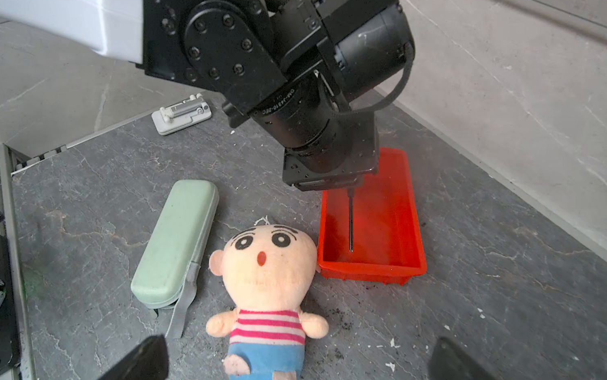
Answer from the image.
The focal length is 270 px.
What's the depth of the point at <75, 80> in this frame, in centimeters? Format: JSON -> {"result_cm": 53.8}
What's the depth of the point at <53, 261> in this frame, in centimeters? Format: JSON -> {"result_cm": 40.0}
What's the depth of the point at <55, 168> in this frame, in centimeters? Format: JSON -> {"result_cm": 49.8}
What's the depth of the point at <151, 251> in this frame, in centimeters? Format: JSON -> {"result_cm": 37.2}
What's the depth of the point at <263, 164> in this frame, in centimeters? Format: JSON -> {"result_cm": 50.5}
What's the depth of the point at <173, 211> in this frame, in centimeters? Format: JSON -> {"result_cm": 40.4}
